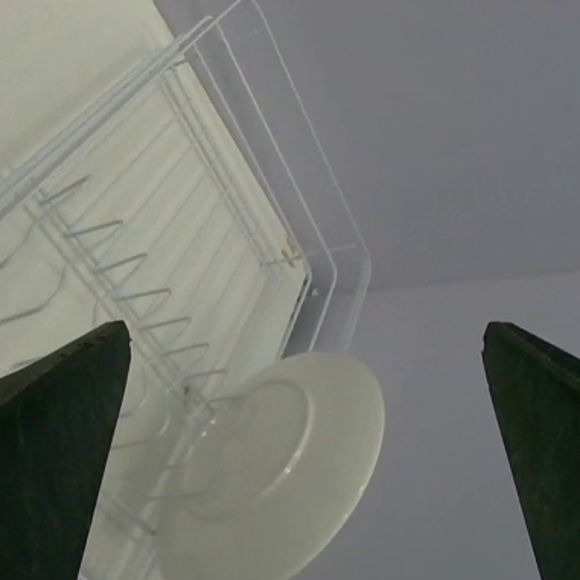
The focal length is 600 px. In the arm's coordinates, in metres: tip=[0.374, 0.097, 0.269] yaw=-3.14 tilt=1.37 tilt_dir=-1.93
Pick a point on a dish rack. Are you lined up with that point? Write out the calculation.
Dish rack: pixel (124, 253)
Where the gripper would land, going straight down: left of the image
Offset right in the image ≈ 0.194 m
Offset up in the image ≈ 0.119 m
Image right, in the arm's axes = (cos(yaw), sin(yaw)) = (cos(-3.14), sin(-3.14)) = (-1.000, -0.002)
Image up, in the arm's axes = (-sin(yaw), cos(yaw)) = (0.002, -1.000)
Move = offset right × image right + offset up × image up = 0.194 × (-1.000, -0.002) + 0.119 × (0.002, -1.000) = (-0.194, -0.119) m
Target = tip + move = (0.374, 0.097) + (-0.194, -0.119) = (0.180, -0.022) m
Distance to move = √((-0.194)² + (-0.119)²) = 0.228 m
Lined up (within 0.02 m)? 0.228 ≥ 0.02, so no
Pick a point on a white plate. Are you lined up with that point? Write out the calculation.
White plate: pixel (268, 483)
Where the gripper would land, going straight down: left of the image
Offset right in the image ≈ 0.209 m
Offset up in the image ≈ -0.050 m
Image right, in the arm's axes = (cos(yaw), sin(yaw)) = (cos(-3.14), sin(-3.14)) = (-1.000, -0.002)
Image up, in the arm's axes = (-sin(yaw), cos(yaw)) = (0.002, -1.000)
Move = offset right × image right + offset up × image up = 0.209 × (-1.000, -0.002) + (-0.050) × (0.002, -1.000) = (-0.209, 0.050) m
Target = tip + move = (0.374, 0.097) + (-0.209, 0.050) = (0.165, 0.147) m
Distance to move = √((-0.209)² + 0.050²) = 0.215 m
Lined up (within 0.02 m)? 0.215 ≥ 0.02, so no
